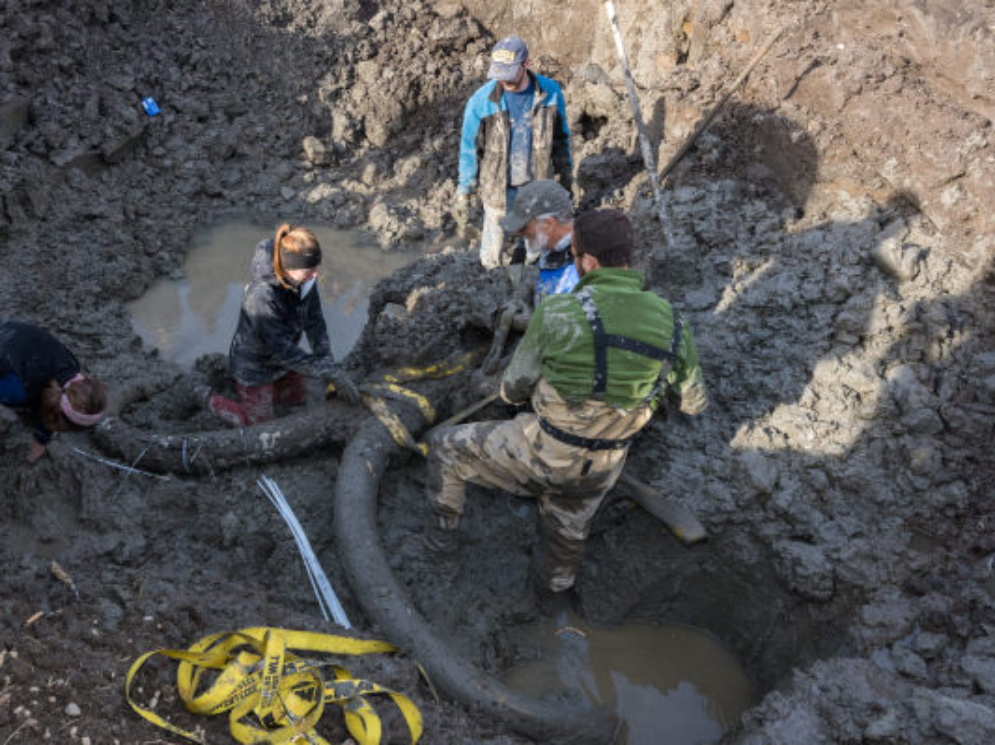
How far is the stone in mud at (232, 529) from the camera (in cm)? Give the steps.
Edge pixels: (229, 511), (232, 546)
Physical size ≈ 19.4 cm
Size in the image = √((232 − 229)² + (546 − 511)²) = 35 px
Focal length ≈ 670 px
Depth = focal length × physical size ÷ size in the image = 670 × 19.4 ÷ 35 = 371.4 cm
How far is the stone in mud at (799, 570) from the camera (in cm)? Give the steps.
Edge pixels: (803, 542), (803, 596)
Physical size ≈ 26.0 cm
Size in the image = 596 − 542 = 54 px
Depth = focal length × physical size ÷ size in the image = 670 × 26.0 ÷ 54 = 322.6 cm
